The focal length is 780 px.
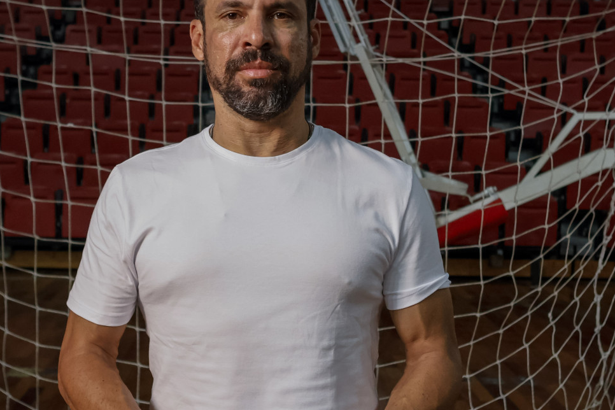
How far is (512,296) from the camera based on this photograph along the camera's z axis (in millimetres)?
5506

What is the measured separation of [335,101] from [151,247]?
5.22 meters

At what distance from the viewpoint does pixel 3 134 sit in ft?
19.4

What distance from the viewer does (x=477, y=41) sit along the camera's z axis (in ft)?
24.5

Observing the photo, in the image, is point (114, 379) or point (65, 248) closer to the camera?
point (114, 379)

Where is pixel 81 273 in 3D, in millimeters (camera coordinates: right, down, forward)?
(-342, 103, 1165)

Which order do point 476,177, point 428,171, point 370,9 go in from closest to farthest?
point 428,171 → point 476,177 → point 370,9

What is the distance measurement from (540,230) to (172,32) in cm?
358

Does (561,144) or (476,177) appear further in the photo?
(476,177)

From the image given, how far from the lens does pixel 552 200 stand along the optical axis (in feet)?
19.0

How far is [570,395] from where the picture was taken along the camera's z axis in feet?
12.2

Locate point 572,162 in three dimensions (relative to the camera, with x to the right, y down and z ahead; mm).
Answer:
(1379, -222, 4178)

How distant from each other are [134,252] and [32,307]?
3939mm

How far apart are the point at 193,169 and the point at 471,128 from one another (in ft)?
18.3

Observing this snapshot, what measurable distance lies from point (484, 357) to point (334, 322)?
325 cm

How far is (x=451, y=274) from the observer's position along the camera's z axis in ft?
19.2

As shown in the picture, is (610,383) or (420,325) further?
(610,383)

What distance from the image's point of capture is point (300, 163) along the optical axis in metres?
1.13

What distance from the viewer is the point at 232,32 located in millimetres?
1102

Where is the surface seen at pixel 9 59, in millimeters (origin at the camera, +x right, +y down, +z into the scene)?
(-2695, -1313, 6991)

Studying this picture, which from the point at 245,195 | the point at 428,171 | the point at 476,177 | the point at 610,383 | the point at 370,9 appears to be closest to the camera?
the point at 245,195

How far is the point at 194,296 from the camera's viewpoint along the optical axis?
1072 mm

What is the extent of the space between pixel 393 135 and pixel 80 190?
3.02 metres
